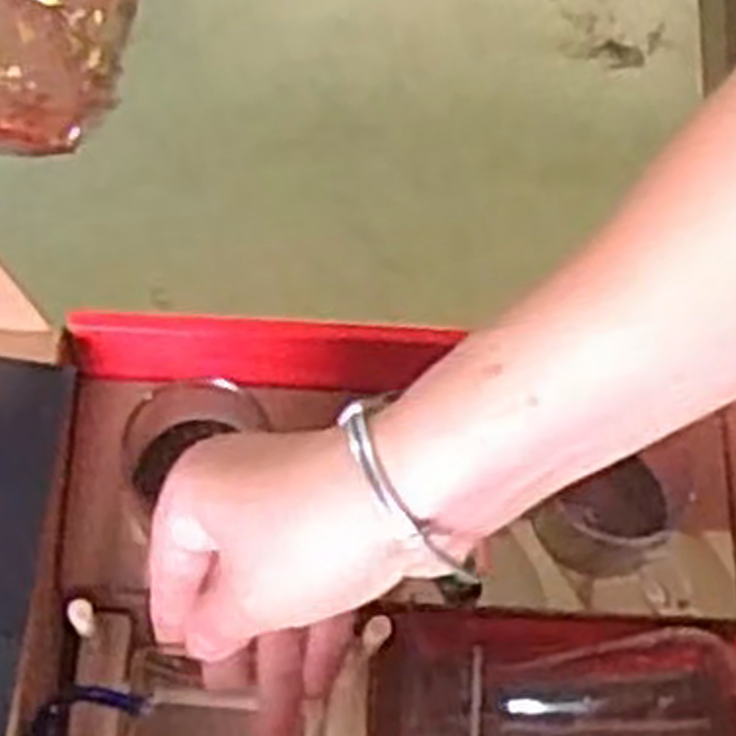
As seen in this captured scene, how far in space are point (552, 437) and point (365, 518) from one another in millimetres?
63

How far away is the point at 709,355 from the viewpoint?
1.359ft

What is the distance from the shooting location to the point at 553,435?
0.421m

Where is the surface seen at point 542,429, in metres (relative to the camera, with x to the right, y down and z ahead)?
(0.051, 0.018, 0.419)

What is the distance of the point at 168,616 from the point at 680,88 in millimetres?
406

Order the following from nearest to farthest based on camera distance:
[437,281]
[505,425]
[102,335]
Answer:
[505,425], [102,335], [437,281]

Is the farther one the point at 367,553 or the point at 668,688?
the point at 668,688

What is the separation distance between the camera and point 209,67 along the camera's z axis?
2.353ft

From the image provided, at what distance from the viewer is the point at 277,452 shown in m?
0.468

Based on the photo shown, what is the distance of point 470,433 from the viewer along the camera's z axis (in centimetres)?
42.0

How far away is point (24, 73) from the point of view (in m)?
0.695

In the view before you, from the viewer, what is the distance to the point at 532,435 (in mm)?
419

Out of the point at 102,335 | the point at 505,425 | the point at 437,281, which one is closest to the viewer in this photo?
the point at 505,425

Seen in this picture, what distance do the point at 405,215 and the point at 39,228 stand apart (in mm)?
182

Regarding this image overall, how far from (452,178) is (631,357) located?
32.0 cm

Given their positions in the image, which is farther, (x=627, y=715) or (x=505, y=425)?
(x=627, y=715)

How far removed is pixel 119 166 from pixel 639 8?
0.299 m

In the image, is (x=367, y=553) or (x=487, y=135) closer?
(x=367, y=553)

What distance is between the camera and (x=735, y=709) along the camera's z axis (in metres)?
0.548

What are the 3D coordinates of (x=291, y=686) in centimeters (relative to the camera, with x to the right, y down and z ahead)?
(-2.8, 11.4, 51.1)

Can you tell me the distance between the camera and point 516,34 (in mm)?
748

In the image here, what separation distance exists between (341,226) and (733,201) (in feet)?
1.054

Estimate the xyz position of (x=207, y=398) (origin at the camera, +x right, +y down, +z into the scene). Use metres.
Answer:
(-0.067, 0.012, 0.582)
